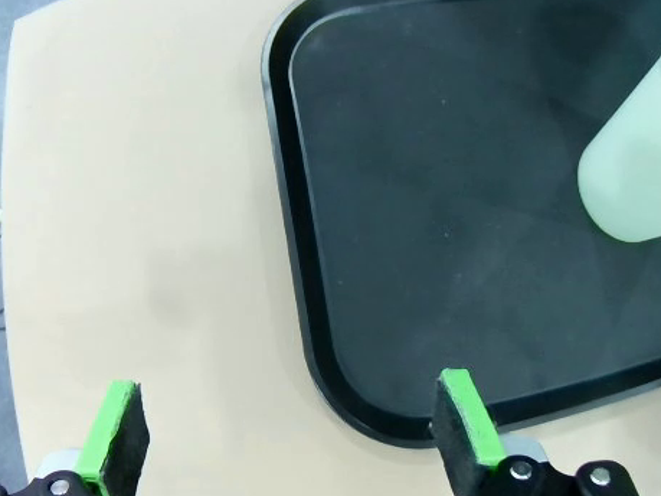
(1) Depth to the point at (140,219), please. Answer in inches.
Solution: ~11.2 in
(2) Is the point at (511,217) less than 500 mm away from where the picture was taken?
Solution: yes
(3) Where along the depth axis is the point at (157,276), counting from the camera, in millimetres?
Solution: ~280 mm
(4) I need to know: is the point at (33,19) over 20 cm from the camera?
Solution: yes
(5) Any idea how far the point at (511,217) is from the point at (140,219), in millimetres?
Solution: ~209 mm
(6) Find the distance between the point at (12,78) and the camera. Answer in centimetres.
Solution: ~30.7 cm
